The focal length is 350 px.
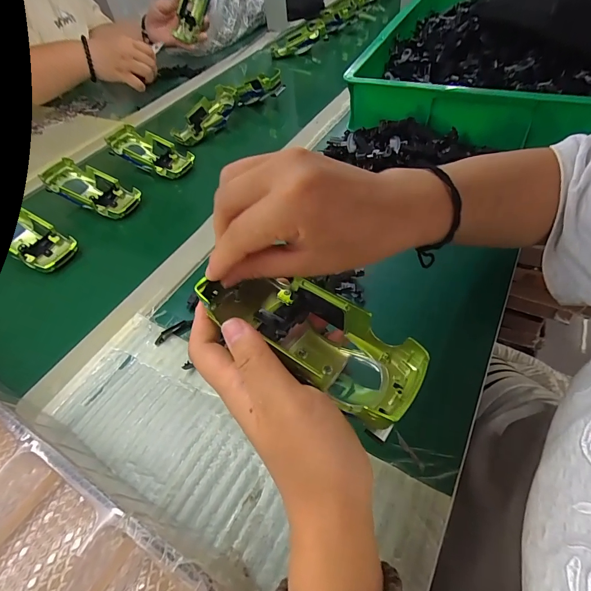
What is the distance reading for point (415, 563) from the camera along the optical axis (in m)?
0.211

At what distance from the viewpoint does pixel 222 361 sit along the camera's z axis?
18.7cm

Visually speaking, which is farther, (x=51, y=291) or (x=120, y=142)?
(x=120, y=142)

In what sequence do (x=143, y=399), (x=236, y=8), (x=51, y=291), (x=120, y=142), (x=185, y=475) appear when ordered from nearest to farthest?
(x=185, y=475) → (x=143, y=399) → (x=51, y=291) → (x=120, y=142) → (x=236, y=8)

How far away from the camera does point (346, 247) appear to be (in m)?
0.186

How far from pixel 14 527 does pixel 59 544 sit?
0.121 feet

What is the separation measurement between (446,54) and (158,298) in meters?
0.594

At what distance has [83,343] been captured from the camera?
13.04 inches

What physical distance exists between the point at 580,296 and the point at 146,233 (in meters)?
0.500

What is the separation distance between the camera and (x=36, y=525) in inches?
9.15

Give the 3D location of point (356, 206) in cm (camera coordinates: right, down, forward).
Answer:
(3.0, -4.5, 17.6)

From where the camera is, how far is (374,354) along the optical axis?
20.7 centimetres

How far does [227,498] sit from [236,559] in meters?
0.036

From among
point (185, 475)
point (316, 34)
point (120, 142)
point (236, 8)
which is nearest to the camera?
point (185, 475)

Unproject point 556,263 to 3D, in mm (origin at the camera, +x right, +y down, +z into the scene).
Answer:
(214, -27, 287)

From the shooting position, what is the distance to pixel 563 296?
0.991 ft

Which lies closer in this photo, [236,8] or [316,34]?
[316,34]

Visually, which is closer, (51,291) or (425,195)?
(425,195)

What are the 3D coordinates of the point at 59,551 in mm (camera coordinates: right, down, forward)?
(-151, 163, 223)

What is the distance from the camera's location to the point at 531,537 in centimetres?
19.4

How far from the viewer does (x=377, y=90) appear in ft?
1.526

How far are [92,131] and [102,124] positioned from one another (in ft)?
0.086

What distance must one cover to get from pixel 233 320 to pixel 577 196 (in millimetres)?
263
